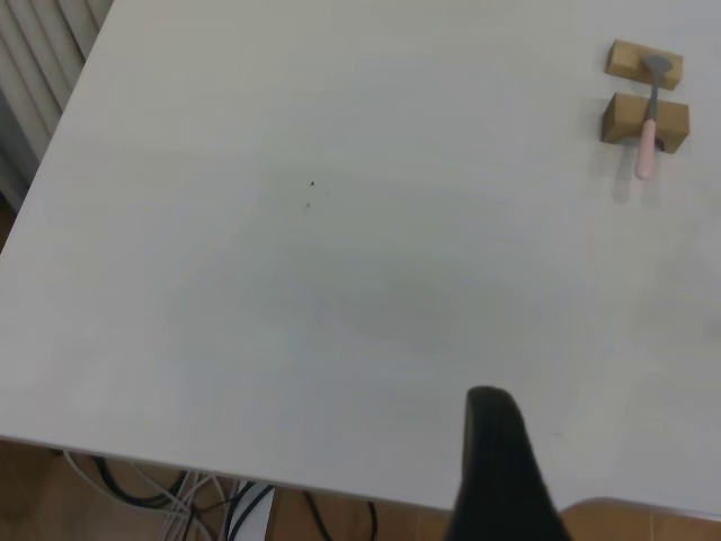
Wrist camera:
Q: At which pixel can you see a spoon, and how far away, in metres? Answer n/a if you can't see it.
A: (649, 130), 0.550 metres
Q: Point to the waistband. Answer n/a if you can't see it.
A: n/a
Q: At what distance from the camera does the spot at pixel (115, 147) appear (metres)?
A: 0.570
